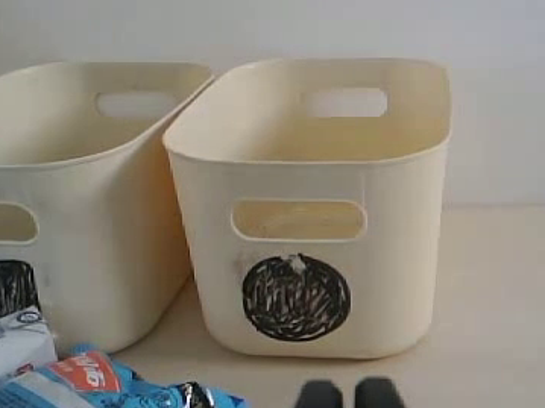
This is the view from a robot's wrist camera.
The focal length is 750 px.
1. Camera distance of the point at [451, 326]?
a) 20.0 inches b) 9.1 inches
a)
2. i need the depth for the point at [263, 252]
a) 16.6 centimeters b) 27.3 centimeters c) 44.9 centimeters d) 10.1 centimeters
c)
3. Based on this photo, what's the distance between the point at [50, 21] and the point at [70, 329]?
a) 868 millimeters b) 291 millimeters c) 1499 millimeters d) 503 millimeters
b)
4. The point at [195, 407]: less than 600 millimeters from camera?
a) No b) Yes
b)
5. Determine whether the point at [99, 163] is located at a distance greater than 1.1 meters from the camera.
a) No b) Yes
a)
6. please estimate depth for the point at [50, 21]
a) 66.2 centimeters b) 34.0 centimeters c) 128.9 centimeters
a)
